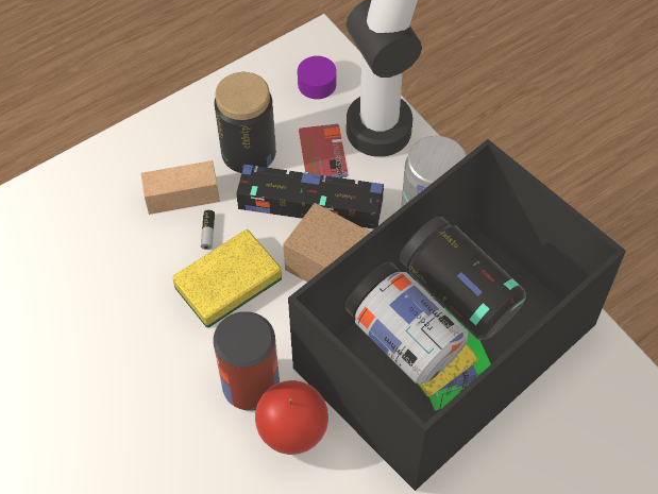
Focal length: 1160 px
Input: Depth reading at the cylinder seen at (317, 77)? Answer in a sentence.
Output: The cylinder seen at (317, 77) has a depth from the camera of 1.53 meters.
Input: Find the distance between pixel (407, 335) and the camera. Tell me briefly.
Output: The depth of pixel (407, 335) is 1.16 meters.
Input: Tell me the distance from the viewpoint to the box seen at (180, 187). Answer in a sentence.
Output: The box seen at (180, 187) is at a depth of 1.43 meters.
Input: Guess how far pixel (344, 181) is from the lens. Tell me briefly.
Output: The depth at pixel (344, 181) is 1.44 meters.
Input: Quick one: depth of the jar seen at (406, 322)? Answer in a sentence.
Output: The range from the camera to the jar seen at (406, 322) is 1.17 meters.
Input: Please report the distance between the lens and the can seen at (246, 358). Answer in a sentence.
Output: Along the camera's viewing axis, the can seen at (246, 358) is 1.22 meters out.
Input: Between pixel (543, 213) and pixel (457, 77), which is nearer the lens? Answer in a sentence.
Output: Between pixel (457, 77) and pixel (543, 213), the one more in the foreground is pixel (543, 213).
